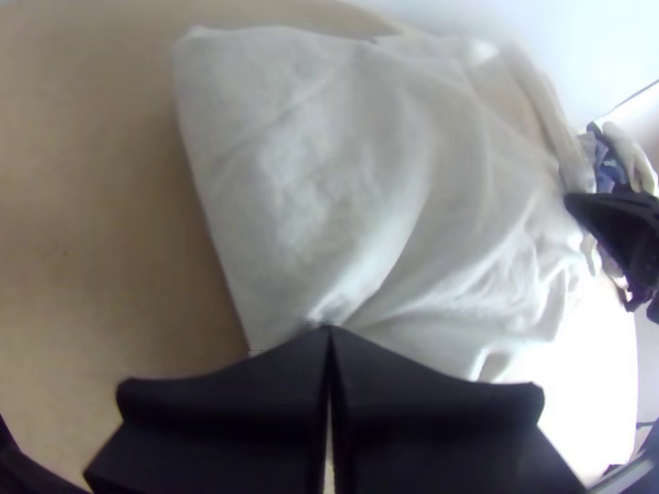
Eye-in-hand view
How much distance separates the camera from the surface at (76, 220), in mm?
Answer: Around 111 millimeters.
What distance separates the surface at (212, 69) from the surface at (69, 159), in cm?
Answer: Around 8.9 centimeters.
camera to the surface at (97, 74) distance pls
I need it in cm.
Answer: Around 13.1 centimeters.
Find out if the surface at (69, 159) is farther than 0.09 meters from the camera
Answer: Yes.
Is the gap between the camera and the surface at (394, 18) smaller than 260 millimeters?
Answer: No.
